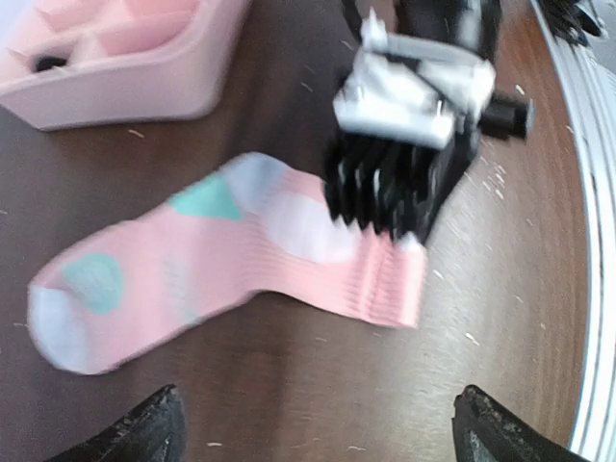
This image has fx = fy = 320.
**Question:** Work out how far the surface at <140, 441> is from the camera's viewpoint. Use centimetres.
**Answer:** Seen from the camera, the surface at <140, 441> lies at a depth of 6.4 centimetres.

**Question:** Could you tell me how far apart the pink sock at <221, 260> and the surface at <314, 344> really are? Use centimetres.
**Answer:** The pink sock at <221, 260> and the surface at <314, 344> are 8.1 centimetres apart.

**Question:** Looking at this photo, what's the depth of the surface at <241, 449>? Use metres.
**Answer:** In this image, the depth of the surface at <241, 449> is roughly 0.182 metres.

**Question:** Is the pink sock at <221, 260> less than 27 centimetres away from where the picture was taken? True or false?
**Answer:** true

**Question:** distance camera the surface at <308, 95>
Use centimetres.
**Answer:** The camera sees the surface at <308, 95> at a depth of 24.5 centimetres.

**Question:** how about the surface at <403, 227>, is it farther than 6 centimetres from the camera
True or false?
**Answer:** true

